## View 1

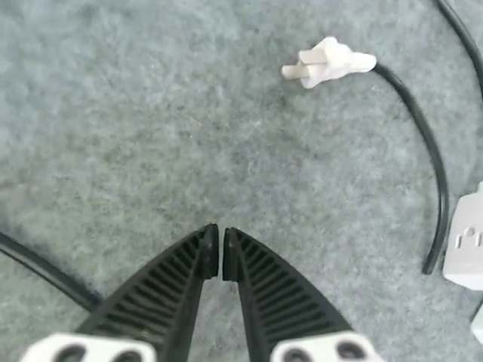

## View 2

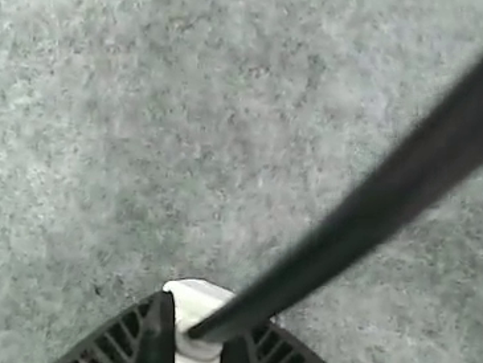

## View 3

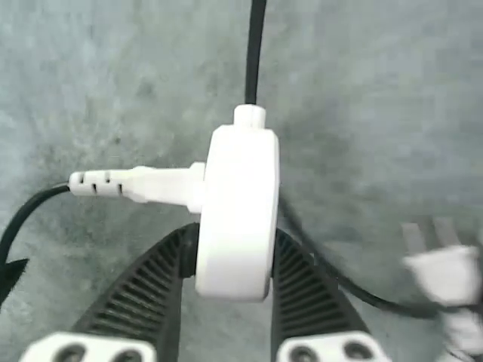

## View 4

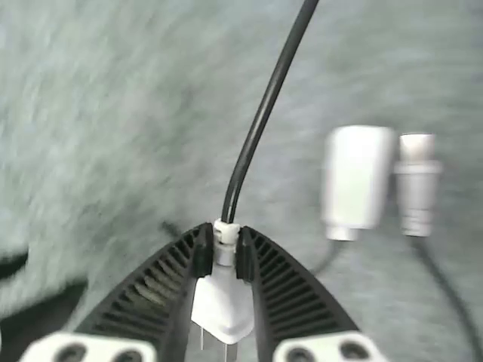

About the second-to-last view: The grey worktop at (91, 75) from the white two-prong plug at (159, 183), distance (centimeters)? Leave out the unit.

8.9

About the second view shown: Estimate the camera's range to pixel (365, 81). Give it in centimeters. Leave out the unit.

17.4

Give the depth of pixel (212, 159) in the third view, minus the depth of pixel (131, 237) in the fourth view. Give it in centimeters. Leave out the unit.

-10.8

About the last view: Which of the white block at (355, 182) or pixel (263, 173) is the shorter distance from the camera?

white block at (355, 182)

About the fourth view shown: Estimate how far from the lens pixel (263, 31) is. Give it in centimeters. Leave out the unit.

20.3

